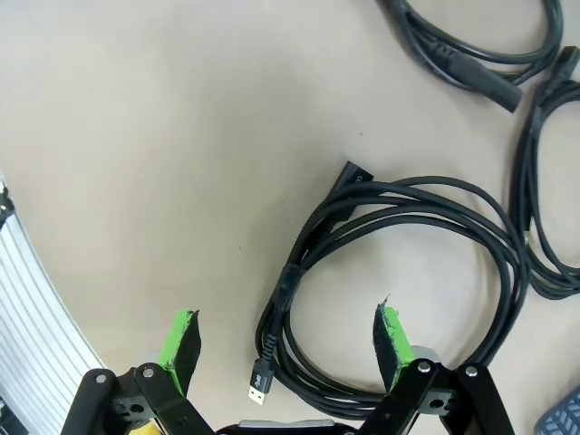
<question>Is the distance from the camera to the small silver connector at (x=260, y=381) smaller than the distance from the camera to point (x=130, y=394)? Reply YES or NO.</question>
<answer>NO</answer>
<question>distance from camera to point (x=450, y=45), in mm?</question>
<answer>154 mm, roughly.</answer>
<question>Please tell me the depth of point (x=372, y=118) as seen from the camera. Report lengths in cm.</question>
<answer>Roughly 18.1 cm.</answer>
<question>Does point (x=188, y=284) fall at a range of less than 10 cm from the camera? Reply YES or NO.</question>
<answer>NO</answer>
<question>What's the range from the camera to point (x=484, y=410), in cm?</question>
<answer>It's roughly 6.9 cm from the lens.</answer>
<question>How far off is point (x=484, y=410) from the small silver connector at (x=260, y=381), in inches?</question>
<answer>Estimated: 6.0 in.</answer>
